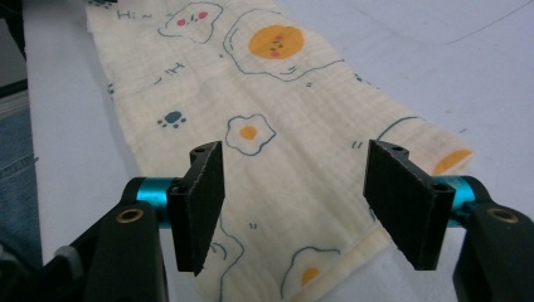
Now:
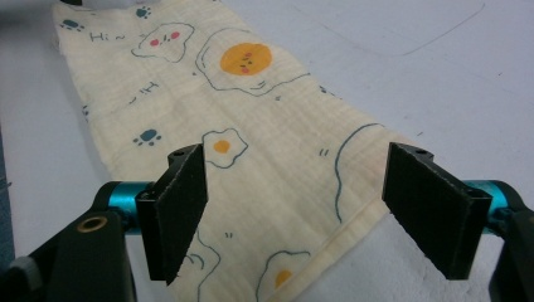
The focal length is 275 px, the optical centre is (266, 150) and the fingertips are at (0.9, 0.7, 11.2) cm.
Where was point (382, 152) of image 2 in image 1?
[422, 148]
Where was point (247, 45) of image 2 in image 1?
[278, 28]
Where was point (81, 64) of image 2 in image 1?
[108, 42]
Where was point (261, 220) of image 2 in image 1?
[287, 213]
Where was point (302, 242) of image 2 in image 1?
[331, 239]
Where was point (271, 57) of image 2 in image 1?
[303, 41]
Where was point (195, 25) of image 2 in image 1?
[224, 5]
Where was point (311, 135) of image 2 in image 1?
[344, 125]
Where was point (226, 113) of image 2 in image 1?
[253, 98]
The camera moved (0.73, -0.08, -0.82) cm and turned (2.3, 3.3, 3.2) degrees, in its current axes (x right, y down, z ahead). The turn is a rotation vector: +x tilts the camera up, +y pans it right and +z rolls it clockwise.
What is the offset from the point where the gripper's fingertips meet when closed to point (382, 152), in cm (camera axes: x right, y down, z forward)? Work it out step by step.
Match in image 1: (422, 148)
Lens distortion: small
With the camera's turn undone = (422, 148) rotated by (-2.3, -3.3, -3.2) degrees = (402, 151)
Disparity in x = 402 - 382 = 20 px
Pixels from centre = 402 - 266 = 136 px
Depth = (focal length * move right - pixels from centre * move ahead) / disparity = (275 * 0.73 - 136 * (-0.82)) / 20 = (200.75 - (-111.52)) / 20 = 312.27 / 20 = 15.6 cm
Right of the camera = (x - centre x) * depth / focal length = (382 - 266) * 15.6 / 275 = 6.6 cm
Down from the camera = (y - centre y) * depth / focal length = (152 - 150) * 15.6 / 275 = 0.1 cm
From the fingertips = (right, down, depth) - fingertips = (6.6, 0.1, 15.6) - (0.9, 0.7, 11.2) = (5.7, -0.6, 4.4) cm
Would the fingertips close on that exact spot? no
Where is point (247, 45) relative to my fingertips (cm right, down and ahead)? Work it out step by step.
Match in image 1: (278, 28)
Lens distortion: small
With the camera's turn undone = (278, 28) rotated by (-2.3, -3.3, -3.2) degrees = (256, 41)
Disparity in x = 256 - 247 = 9 px, too small to triangulate
Depth by eye ≈ 21.7 cm
Right of the camera = (x - centre x) * depth / focal length = (247 - 266) * 21.7 / 275 = -1.5 cm
Down from the camera = (y - centre y) * depth / focal length = (45 - 150) * 21.7 / 275 = -8.3 cm
From the fingertips = (right, down, depth) - fingertips = (-1.5, -8.3, 21.7) - (0.9, 0.7, 11.2) = (-2.4, -9.0, 10.5) cm
Would the fingertips close on that exact spot? no
